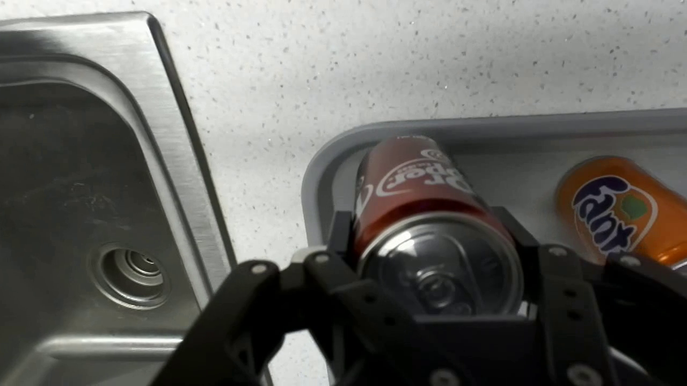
From where this photo was taken, how far away is the grey tray @ (483, 126)?

25.6 cm

Checking: how far is the red can @ (413, 177) from my camera right now?

14.7 cm

Quick one: the point at (87, 249) or the point at (415, 70), which is farther out from the camera?

the point at (87, 249)

Under 10 cm from the camera, the point at (326, 207)? Write 1 for yes and 0 for no.

0

